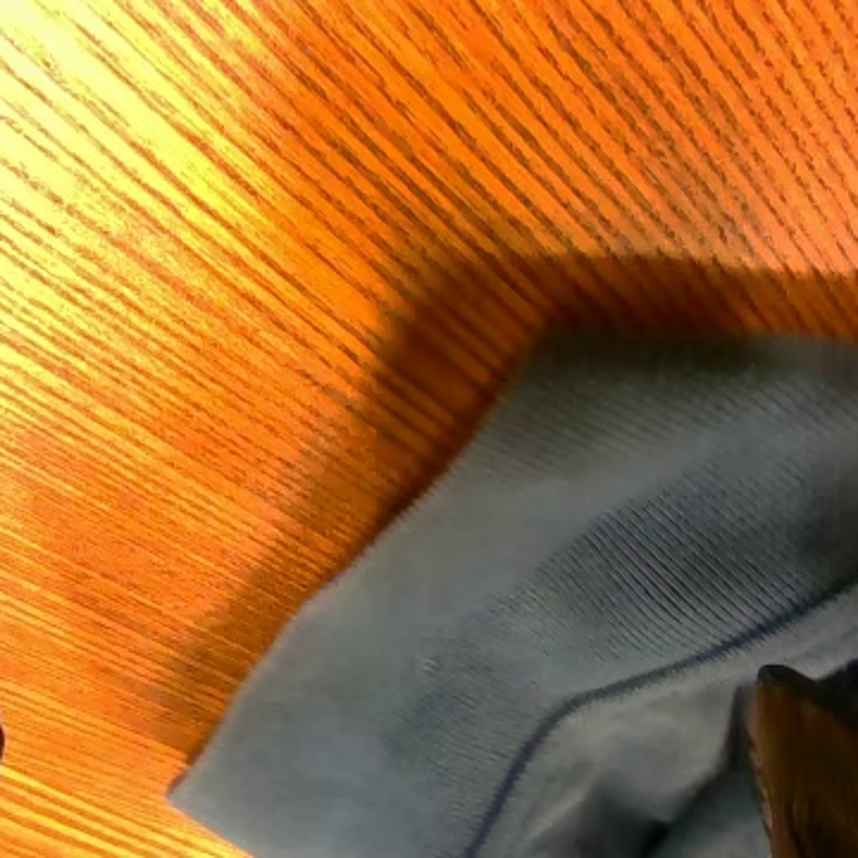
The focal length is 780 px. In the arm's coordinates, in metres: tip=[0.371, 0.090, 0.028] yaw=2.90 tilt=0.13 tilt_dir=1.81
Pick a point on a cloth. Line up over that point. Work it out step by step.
Cloth: pixel (840, 511)
Spot straight below the gripper: (360, 501)
Offset right in the image ≈ 0.082 m
Offset up in the image ≈ -0.001 m
Image right, in the arm's axes = (cos(yaw), sin(yaw)) = (cos(2.90), sin(2.90)) = (-0.971, 0.239)
Image up, in the arm's axes = (-sin(yaw), cos(yaw)) = (-0.239, -0.971)
Move = offset right × image right + offset up × image up = 0.082 × (-0.971, 0.239) + (-0.001) × (-0.239, -0.971) = (-0.079, 0.021) m
Target = tip + move = (0.371, 0.090) + (-0.079, 0.021) = (0.292, 0.111) m
Distance to move = √((-0.079)² + 0.021²) = 0.082 m
Lined up before moving (within 0.02 m)? 0.082 ≥ 0.02, so no
